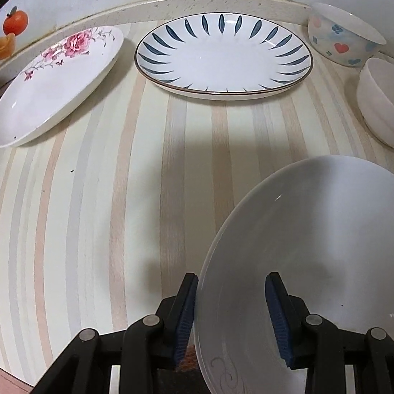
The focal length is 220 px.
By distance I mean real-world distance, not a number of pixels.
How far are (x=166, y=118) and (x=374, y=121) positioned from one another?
0.193 meters

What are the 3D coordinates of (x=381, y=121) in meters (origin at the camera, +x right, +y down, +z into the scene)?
(0.163, -0.076, 0.139)

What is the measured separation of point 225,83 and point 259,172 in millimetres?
99

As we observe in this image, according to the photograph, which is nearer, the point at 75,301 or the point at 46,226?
the point at 75,301

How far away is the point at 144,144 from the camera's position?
17.1 cm

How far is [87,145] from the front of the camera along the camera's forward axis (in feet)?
0.583

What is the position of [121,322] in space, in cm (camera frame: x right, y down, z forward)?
(-5.6, 8.4, 12.8)

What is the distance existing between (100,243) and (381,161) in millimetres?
255

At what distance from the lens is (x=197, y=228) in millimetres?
145

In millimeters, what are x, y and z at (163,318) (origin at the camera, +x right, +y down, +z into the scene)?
(-14, 45, 73)

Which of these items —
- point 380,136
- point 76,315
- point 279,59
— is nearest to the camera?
point 76,315

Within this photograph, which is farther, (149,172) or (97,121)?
(97,121)

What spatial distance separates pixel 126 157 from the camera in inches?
6.64

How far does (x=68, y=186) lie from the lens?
16.6 cm

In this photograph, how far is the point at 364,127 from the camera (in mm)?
164

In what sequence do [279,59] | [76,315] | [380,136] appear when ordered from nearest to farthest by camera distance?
[76,315] → [380,136] → [279,59]

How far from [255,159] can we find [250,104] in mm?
56

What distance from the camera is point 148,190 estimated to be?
0.157 meters

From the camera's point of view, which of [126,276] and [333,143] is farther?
[333,143]

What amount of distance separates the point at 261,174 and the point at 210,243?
62 millimetres

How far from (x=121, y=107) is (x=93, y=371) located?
0.660 ft

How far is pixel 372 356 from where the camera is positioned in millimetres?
37

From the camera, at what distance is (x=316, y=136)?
0.533ft
